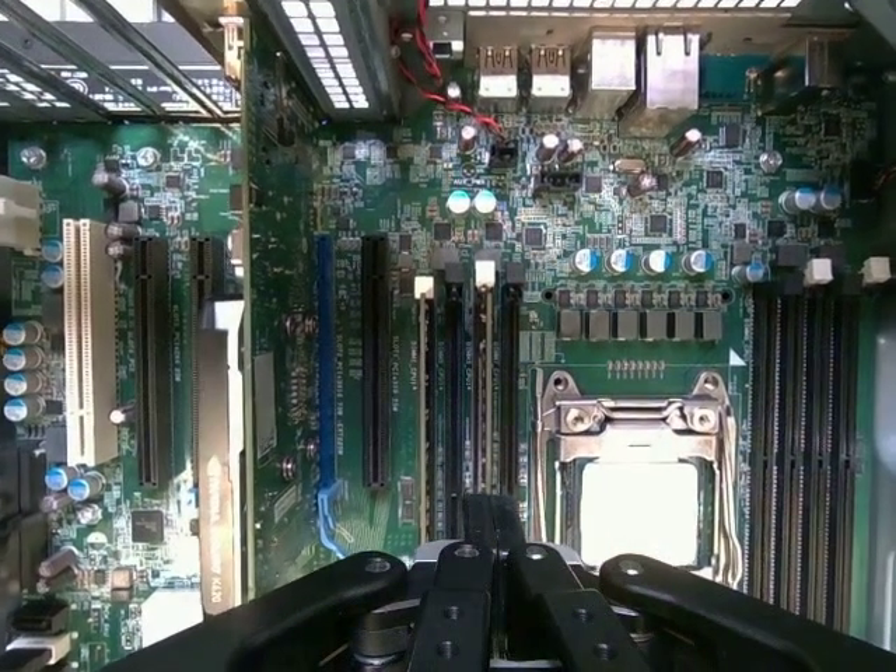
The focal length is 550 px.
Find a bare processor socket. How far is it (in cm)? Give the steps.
Pixel: (639, 482)
Opposite edges: (535, 477), (732, 478)
Size in the image = sqrt((732 - 535)^2 + (478 - 477)^2) = 197 px
Physical size ≈ 7.3 cm
Distance from the camera = focal length * physical size / size in the image = 550 * 7.3 / 197 = 20.4 cm
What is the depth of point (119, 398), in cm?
20.3
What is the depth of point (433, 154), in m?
0.201
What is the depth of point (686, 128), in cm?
20.1
